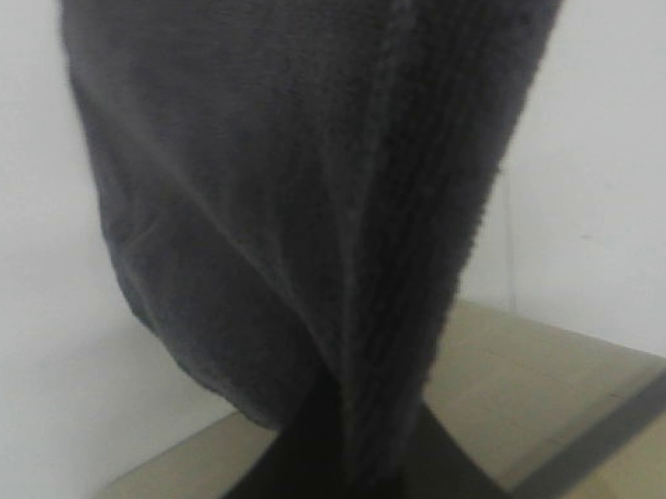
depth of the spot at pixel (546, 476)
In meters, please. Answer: Somewhere near 0.277 meters.
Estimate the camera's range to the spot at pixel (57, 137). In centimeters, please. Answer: Close to 33.2 centimeters.
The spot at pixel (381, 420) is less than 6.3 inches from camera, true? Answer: Yes.
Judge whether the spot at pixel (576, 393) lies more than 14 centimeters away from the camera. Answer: Yes.
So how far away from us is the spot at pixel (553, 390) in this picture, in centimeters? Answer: About 33.1 centimeters from the camera.
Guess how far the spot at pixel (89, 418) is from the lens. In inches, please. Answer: Depth: 15.0 inches.
